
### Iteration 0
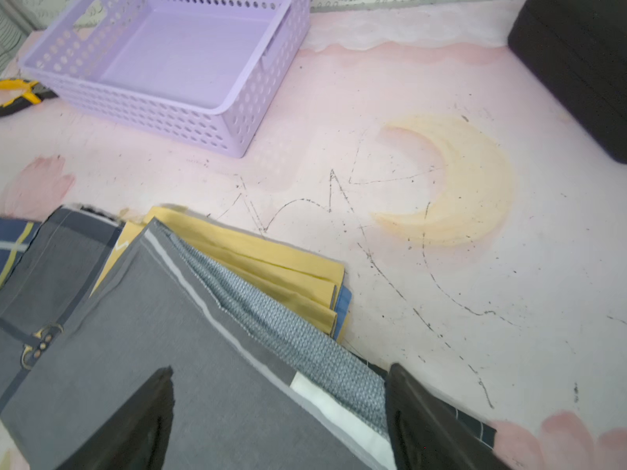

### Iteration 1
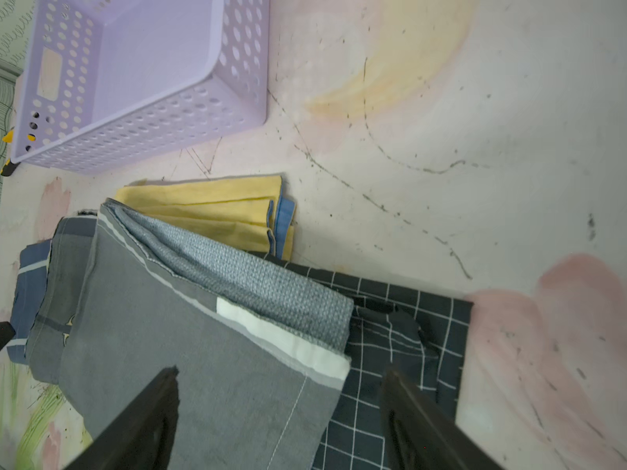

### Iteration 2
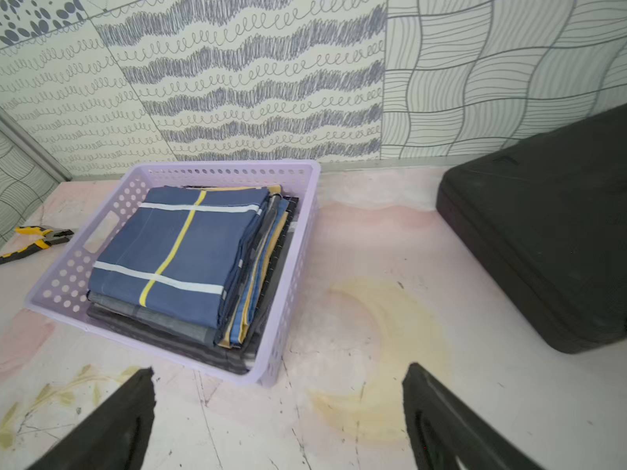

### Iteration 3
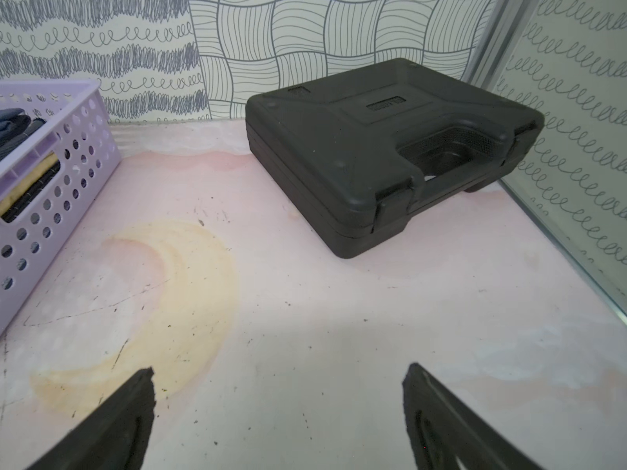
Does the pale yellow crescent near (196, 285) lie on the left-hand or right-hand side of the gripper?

Left

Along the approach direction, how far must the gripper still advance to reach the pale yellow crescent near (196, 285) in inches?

About 4.4 inches

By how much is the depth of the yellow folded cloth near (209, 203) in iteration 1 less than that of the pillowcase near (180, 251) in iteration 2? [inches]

3.6 inches

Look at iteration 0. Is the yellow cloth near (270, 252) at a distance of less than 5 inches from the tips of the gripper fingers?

No

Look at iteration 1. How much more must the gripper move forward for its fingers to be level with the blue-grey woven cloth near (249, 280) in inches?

About 3.3 inches

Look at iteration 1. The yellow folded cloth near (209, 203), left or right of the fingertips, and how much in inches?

Left by 2.6 inches

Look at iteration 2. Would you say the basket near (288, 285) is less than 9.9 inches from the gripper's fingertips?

Yes

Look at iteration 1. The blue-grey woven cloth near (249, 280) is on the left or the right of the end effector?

Left

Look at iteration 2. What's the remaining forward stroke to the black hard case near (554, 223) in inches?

About 6.6 inches

